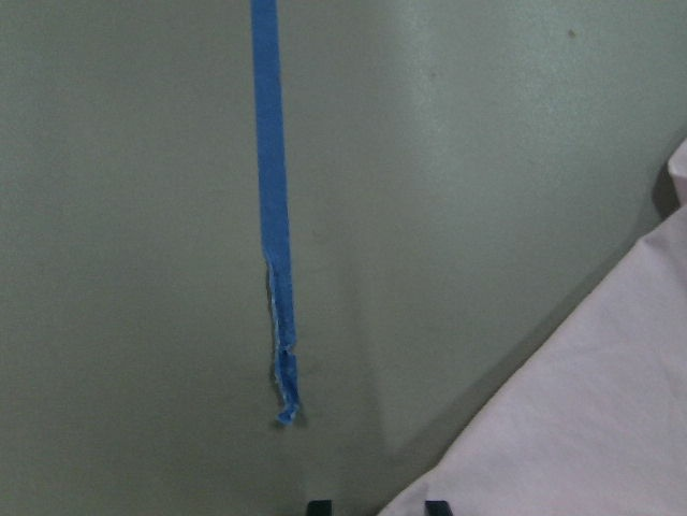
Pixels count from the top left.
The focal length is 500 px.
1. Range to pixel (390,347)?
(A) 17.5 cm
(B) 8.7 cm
A
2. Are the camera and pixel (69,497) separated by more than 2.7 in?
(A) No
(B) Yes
B
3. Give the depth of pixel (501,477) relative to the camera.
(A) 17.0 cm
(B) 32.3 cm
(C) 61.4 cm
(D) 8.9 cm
A
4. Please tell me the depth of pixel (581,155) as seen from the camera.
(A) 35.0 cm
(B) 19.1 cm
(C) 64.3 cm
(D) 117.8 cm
B
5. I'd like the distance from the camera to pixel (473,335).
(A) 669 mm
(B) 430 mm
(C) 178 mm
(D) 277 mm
C
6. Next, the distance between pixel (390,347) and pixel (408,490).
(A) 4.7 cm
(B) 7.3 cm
A
